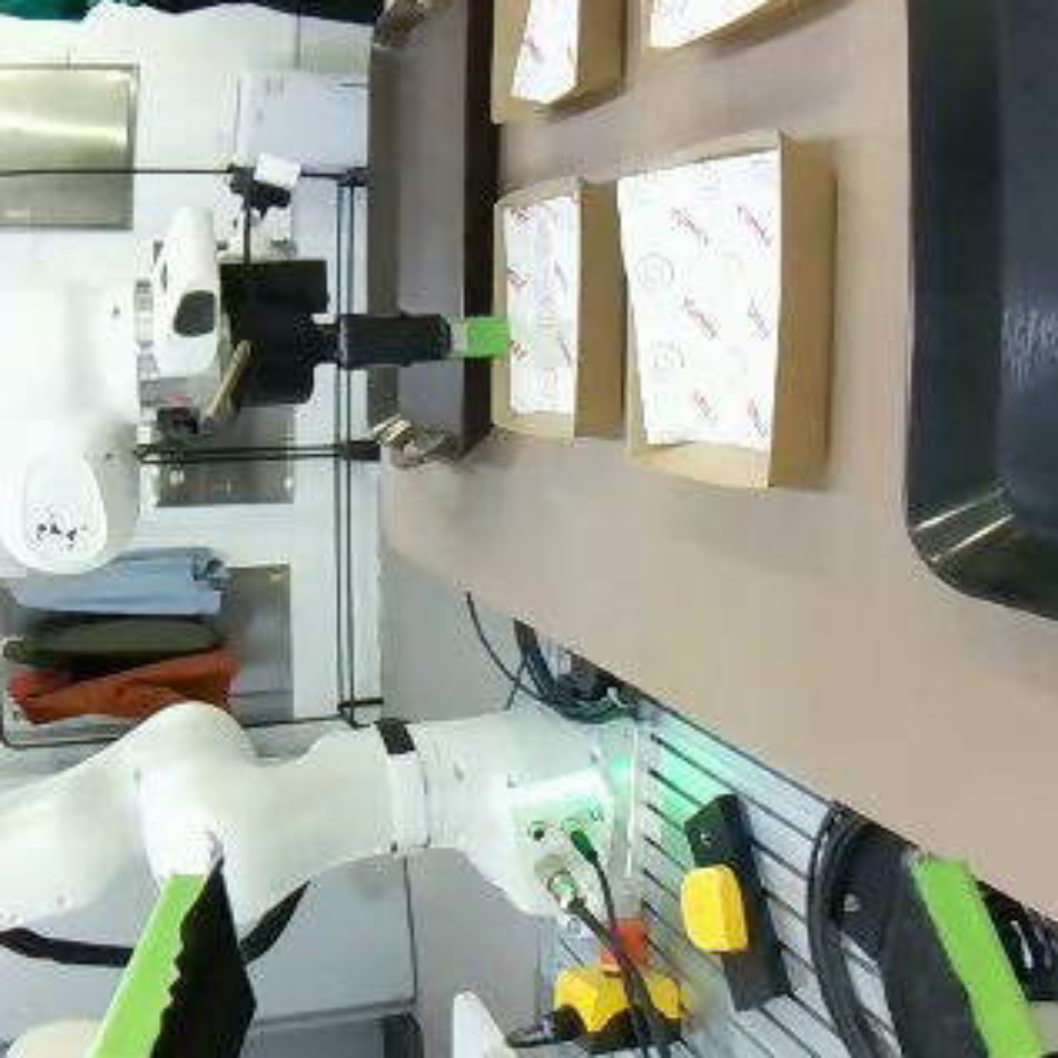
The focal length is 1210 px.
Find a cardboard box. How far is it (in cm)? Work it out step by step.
Position in the image: (729, 225)
Opposite edges: (725, 141), (725, 485)
Apparent size = 485 − 141 = 344 px
True size ≈ 14.9 cm
Depth = focal length × true size ÷ apparent size = 1210 × 14.9 ÷ 344 = 52.4 cm
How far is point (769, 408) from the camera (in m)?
0.477
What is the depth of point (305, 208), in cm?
387.5
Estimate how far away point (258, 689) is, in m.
4.178
